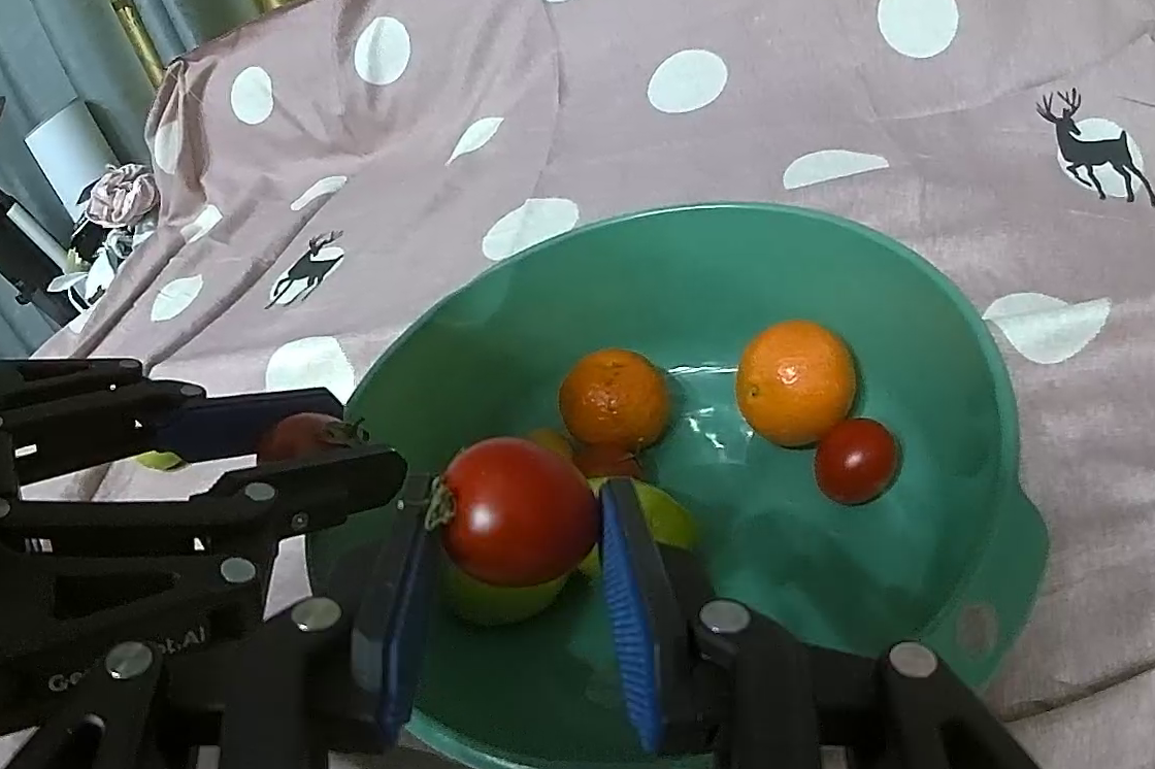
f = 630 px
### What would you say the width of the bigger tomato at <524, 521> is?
around 0.027 metres

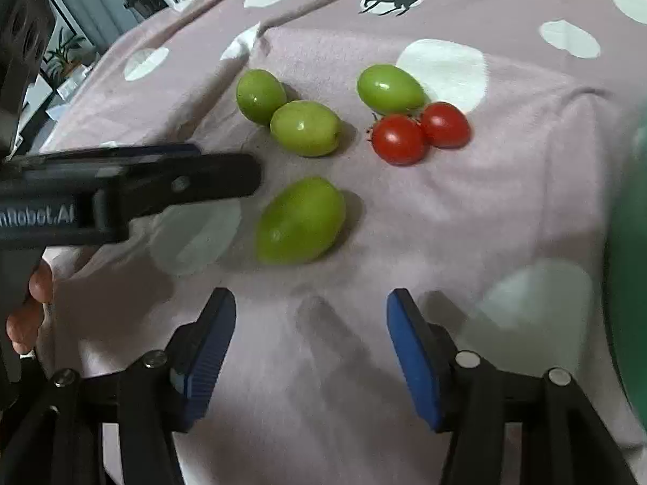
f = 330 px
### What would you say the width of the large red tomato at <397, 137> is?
around 0.029 metres

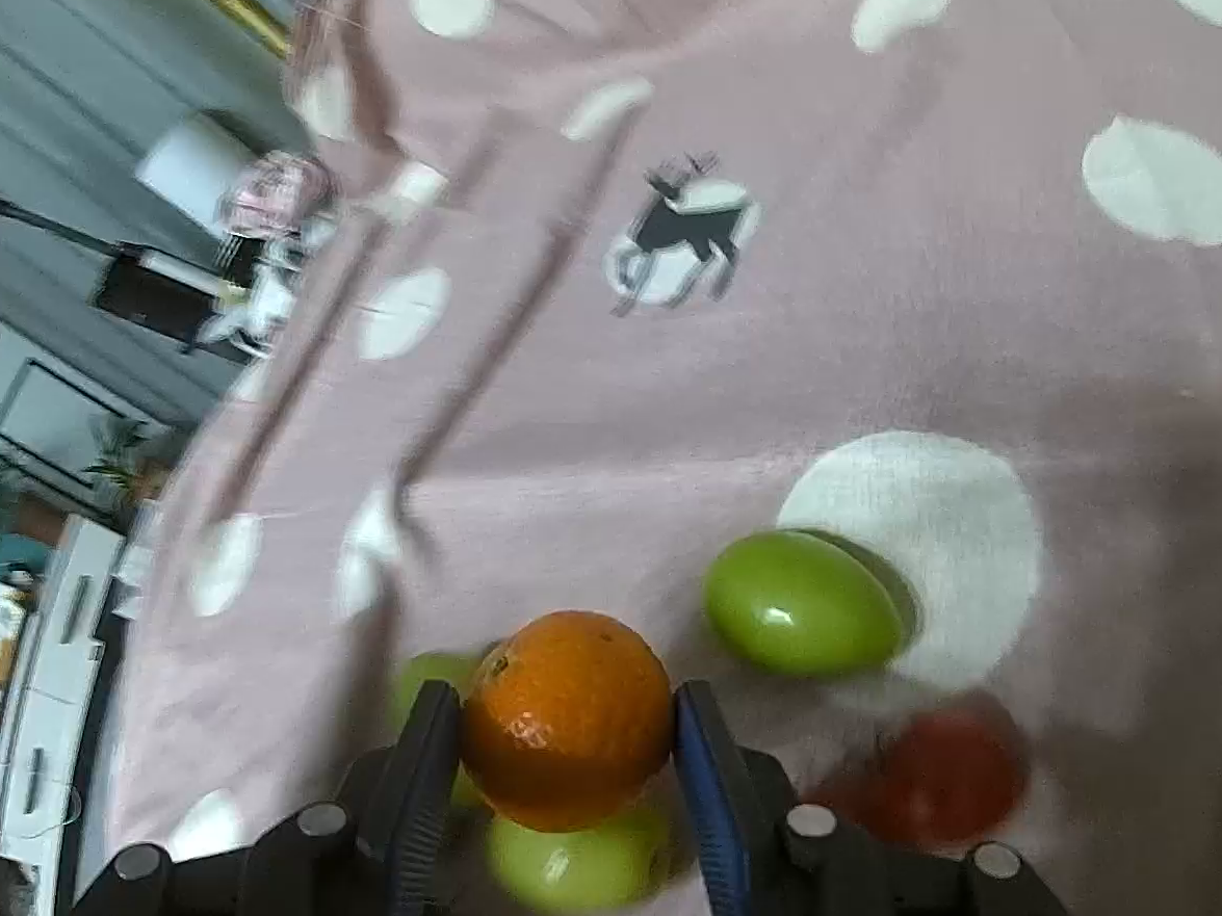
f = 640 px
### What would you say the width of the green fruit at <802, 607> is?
around 0.031 metres

